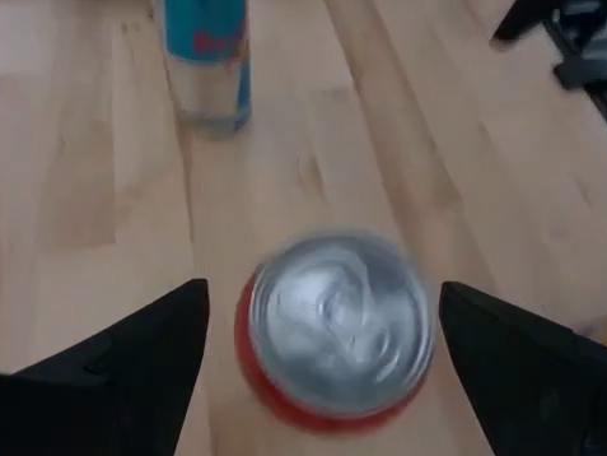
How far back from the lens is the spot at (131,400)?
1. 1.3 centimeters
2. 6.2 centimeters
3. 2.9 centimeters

2.

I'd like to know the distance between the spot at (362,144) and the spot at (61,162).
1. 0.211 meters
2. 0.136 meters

1.

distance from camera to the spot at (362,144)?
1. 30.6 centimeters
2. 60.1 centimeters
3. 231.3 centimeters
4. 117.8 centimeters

1.

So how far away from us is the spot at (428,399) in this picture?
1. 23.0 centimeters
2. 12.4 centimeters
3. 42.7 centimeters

1.

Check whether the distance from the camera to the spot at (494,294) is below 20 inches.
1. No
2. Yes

2.

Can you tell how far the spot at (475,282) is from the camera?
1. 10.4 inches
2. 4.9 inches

1.

